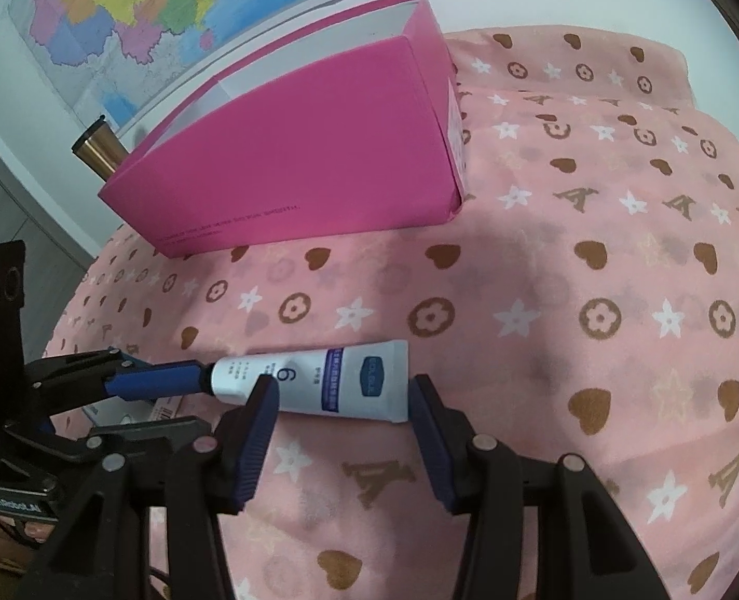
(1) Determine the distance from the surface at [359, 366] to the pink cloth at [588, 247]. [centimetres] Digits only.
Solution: 12.4
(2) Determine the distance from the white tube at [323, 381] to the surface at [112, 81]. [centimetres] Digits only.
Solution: 69.0
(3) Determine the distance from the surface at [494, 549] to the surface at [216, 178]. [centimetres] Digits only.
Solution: 21.3
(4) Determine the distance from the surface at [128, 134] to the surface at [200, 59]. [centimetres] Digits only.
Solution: 31.0
